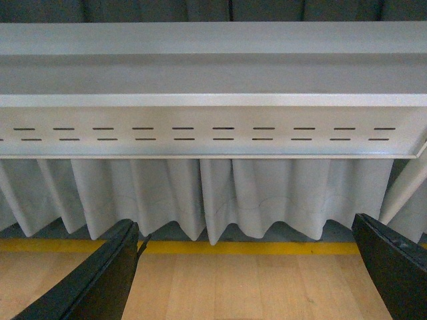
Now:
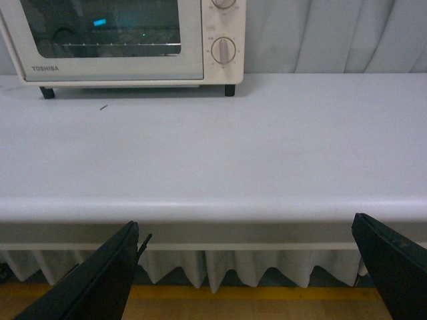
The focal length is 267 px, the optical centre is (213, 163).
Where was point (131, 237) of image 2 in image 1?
on the gripper
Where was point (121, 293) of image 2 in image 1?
on the gripper
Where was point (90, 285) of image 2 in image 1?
on the gripper
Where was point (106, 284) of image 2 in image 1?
on the gripper
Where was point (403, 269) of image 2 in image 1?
on the gripper
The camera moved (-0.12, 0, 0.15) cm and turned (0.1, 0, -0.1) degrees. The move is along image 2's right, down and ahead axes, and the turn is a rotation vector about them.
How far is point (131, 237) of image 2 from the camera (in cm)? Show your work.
Match in image 1: it moves with the camera, so can't triangulate
Depth by eye: about 9.3 cm
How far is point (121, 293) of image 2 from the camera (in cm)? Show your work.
Match in image 1: it moves with the camera, so can't triangulate
Depth by eye: about 8.5 cm
